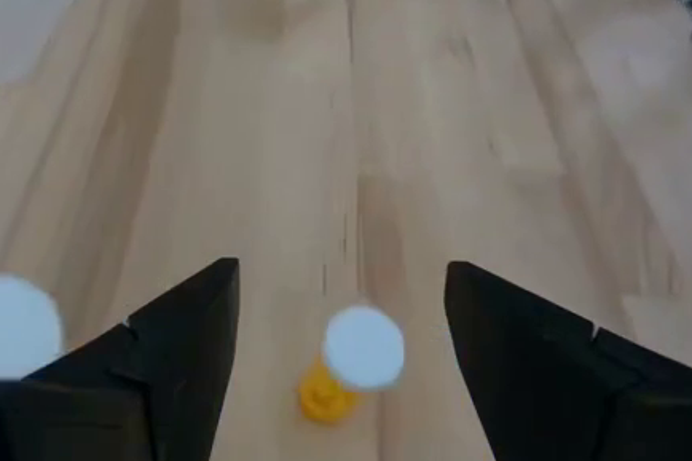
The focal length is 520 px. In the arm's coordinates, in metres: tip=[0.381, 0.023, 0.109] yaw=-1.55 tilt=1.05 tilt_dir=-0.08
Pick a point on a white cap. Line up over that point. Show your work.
White cap: pixel (362, 345)
Where the gripper would land: (282, 443)
Offset right in the image: about 0.018 m
Offset up in the image: about 0.015 m
Image right, in the arm's axes = (cos(yaw), sin(yaw)) = (cos(-1.55), sin(-1.55)) = (0.021, -1.000)
Image up, in the arm's axes = (-sin(yaw), cos(yaw)) = (1.000, 0.021)
Move = offset right * image right + offset up * image up = 0.018 * (0.021, -1.000) + 0.015 * (1.000, 0.021) = (0.015, -0.018) m
Goal = tip + move = (0.381, 0.023) + (0.015, -0.018) = (0.396, 0.005) m
Distance to move = sqrt(0.015^2 + (-0.018)^2) = 0.023 m
Lined up already (within 0.02 m)? 0.023 >= 0.02, so no
